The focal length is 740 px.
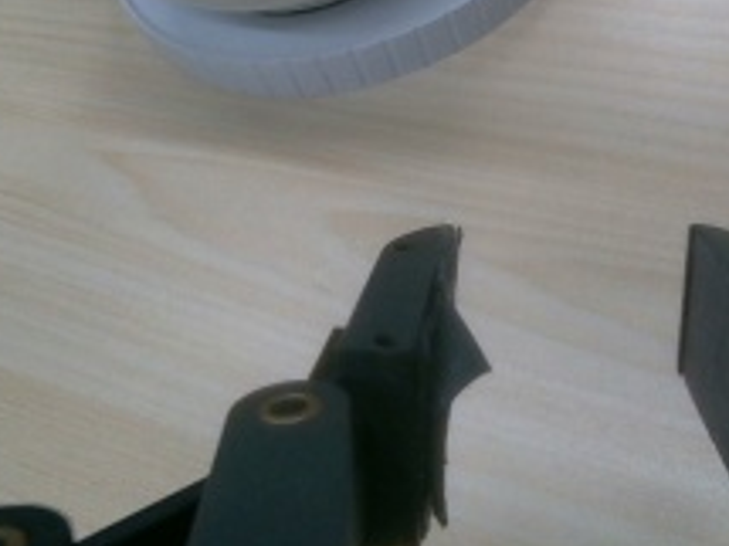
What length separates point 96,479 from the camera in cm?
19.6

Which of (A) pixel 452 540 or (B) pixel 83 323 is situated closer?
(A) pixel 452 540

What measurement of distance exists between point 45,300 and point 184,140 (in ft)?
0.199

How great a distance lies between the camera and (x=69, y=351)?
0.713ft

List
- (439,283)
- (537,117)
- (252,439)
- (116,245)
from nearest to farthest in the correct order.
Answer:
1. (252,439)
2. (439,283)
3. (537,117)
4. (116,245)

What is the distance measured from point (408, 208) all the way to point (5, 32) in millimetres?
188

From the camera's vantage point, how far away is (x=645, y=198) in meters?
0.182

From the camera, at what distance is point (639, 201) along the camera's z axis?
0.182 metres

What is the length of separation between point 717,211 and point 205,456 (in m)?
0.139

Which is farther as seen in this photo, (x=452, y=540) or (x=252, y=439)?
(x=452, y=540)

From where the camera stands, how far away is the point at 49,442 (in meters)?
0.205

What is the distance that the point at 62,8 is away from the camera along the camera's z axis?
296 millimetres

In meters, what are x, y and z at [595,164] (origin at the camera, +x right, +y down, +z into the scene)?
(0.062, -0.029, 0.191)

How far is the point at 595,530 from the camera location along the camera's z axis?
15.1 centimetres

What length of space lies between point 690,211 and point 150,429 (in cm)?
14.6

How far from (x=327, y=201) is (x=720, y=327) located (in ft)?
0.467

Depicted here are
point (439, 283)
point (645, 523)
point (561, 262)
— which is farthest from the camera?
point (561, 262)

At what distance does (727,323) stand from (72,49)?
10.32 inches

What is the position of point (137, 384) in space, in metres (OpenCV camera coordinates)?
(-0.056, 0.028, 0.205)

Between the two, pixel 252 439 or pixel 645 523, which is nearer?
pixel 252 439

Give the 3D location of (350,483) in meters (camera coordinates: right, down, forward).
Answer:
(-0.001, 0.017, 0.063)

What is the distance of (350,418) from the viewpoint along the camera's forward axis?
7.2cm

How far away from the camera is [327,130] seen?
22.7 cm
